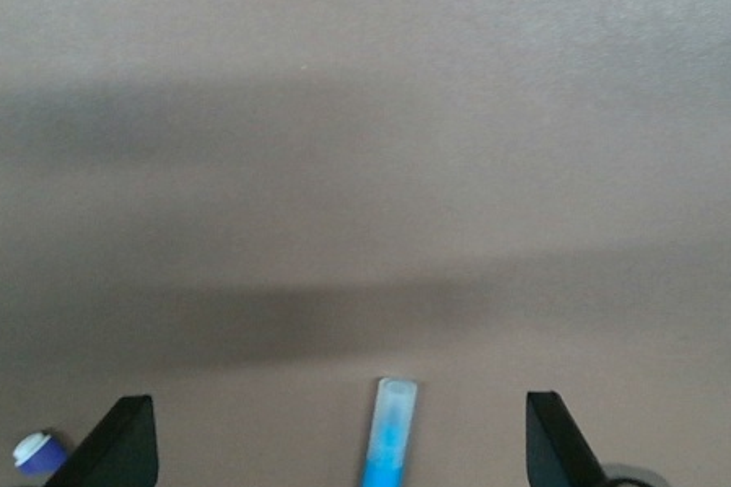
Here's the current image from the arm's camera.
**Question:** Give the two-axis move, ignoring depth, that centers the gripper on the blue marker. Spell it out.
**Answer:** One centimetre right / eight centimetres down

**Question:** Along the gripper's pointing direction, would the blue marker lie beyond a 7 centimetres advance? (yes/no)
**Answer:** Yes

